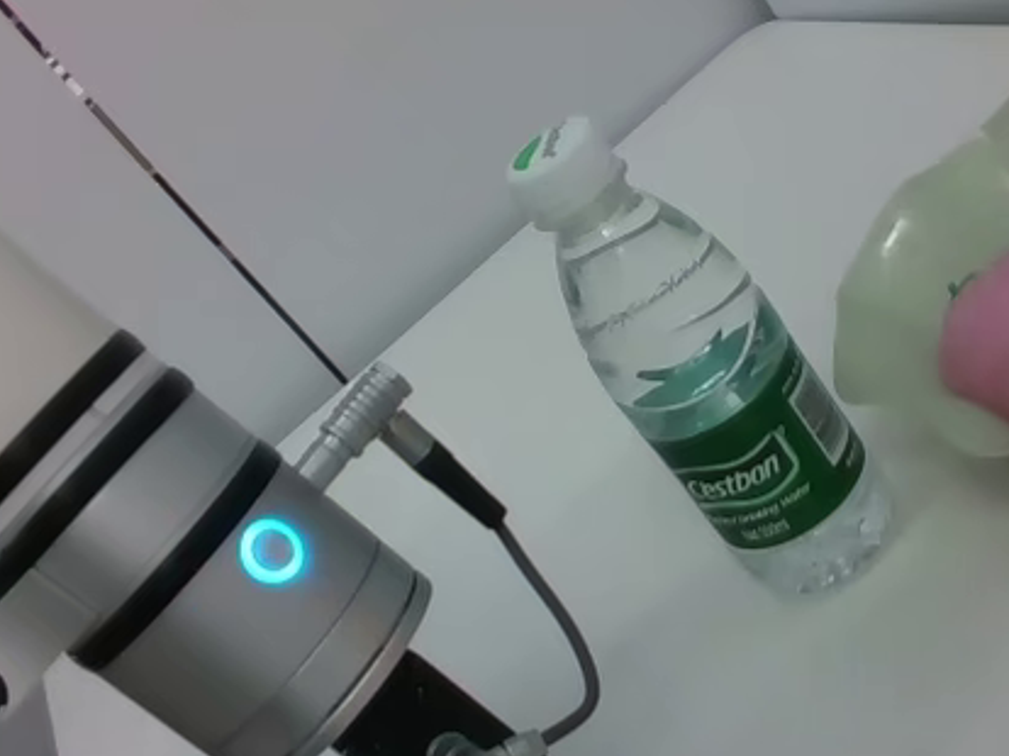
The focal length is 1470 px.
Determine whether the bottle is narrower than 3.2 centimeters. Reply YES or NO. NO
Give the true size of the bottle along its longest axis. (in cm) 17.9
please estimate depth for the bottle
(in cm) 45.3
